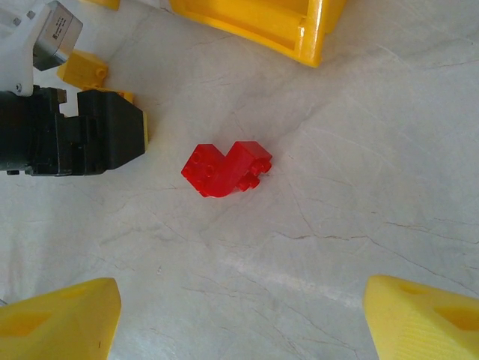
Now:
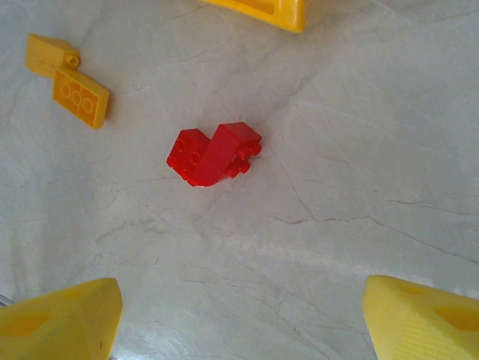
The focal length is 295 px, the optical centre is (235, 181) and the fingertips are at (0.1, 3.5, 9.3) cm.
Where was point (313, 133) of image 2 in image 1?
[320, 156]
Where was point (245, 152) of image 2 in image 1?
[257, 168]
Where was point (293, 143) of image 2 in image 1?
[301, 164]
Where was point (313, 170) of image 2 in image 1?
[317, 190]
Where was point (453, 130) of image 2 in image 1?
[445, 162]
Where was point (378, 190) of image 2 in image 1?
[376, 212]
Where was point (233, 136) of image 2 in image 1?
[248, 153]
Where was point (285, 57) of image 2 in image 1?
[299, 87]
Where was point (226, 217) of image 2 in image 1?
[232, 228]
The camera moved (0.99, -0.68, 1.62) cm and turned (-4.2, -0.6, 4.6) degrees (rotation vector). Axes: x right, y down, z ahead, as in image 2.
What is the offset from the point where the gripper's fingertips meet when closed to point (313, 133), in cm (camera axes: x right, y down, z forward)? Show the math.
Same point in image 1: (320, 156)
Lens distortion: small
With the camera's turn undone = (320, 156) rotated by (4.2, 0.6, -4.6) degrees = (321, 127)
Disparity in x = 321 - 313 = 8 px, too small to triangulate
Depth by eye ≈ 19.0 cm
Right of the camera = (x - centre x) × depth / focal length = (313 - 235) × 19.0 / 295 = 5.0 cm
Down from the camera = (y - centre y) × depth / focal length = (133 - 181) × 19.0 / 295 = -3.1 cm
From the fingertips = (right, down, depth) - fingertips = (5.0, -3.1, 19.0) - (0.1, 3.5, 9.3) = (4.9, -6.6, 9.7) cm
Between the fingers? no
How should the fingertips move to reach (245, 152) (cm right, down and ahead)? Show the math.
Same point in image 1: (257, 168)
Lens distortion: small
With the camera's turn undone = (257, 168) rotated by (4.2, 0.6, -4.6) degrees = (258, 144)
Disparity in x = 258 - 245 = 13 px
Pixels from centre = 258 - 235 = 23 px
Depth = (focal length × move right - pixels from centre × move ahead) / disparity = (295 × 0.99 - 23 × 1.62) / 13 = (292.05 - 37.26) / 13 = 254.79 / 13 = 19.6 cm
Right of the camera = (x - centre x) × depth / focal length = (245 - 235) × 19.6 / 295 = 0.7 cm
Down from the camera = (y - centre y) × depth / focal length = (152 - 181) × 19.6 / 295 = -1.9 cm
From the fingertips = (right, down, depth) - fingertips = (0.7, -1.9, 19.6) - (0.1, 3.5, 9.3) = (0.6, -5.4, 10.3) cm
Between the fingers? no
